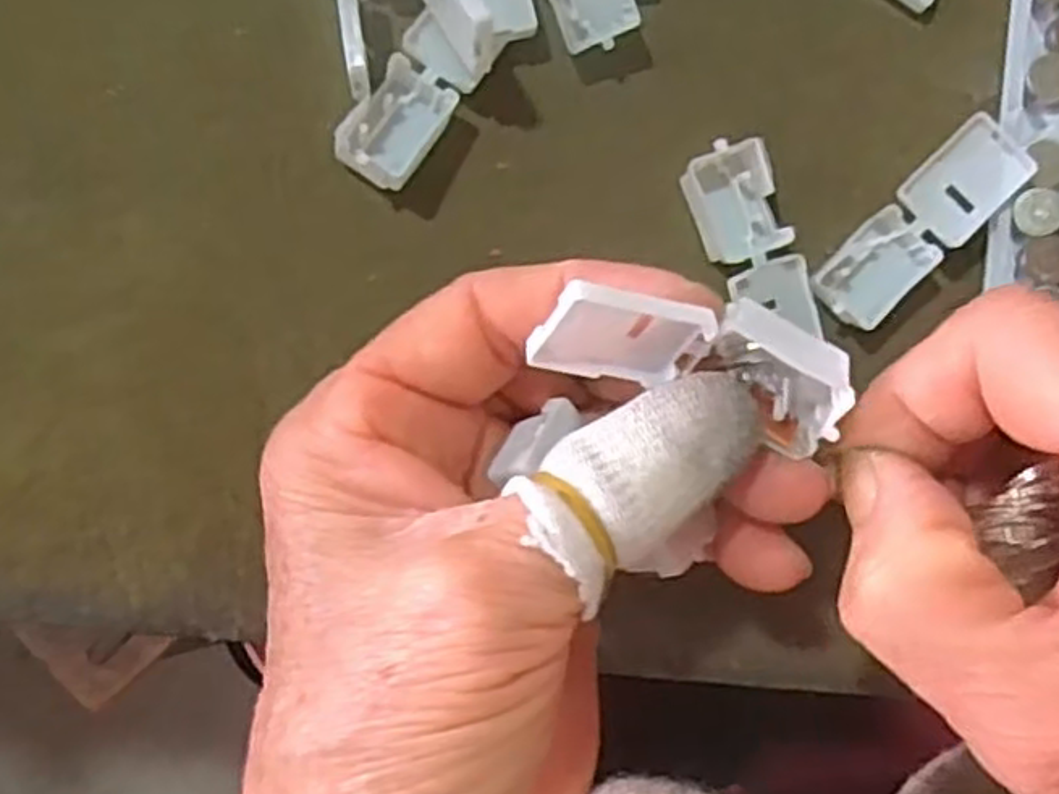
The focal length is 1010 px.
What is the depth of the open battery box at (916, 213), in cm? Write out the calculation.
Edge pixels: (830, 313), (1012, 138)
Real size ≈ 6.0 cm
Size in pixels = √((1012 - 830)² + (313 - 138)²) = 252 px
Depth = focal length · real size / size in pixels = 1010 · 6.0 / 252 = 24.0 cm
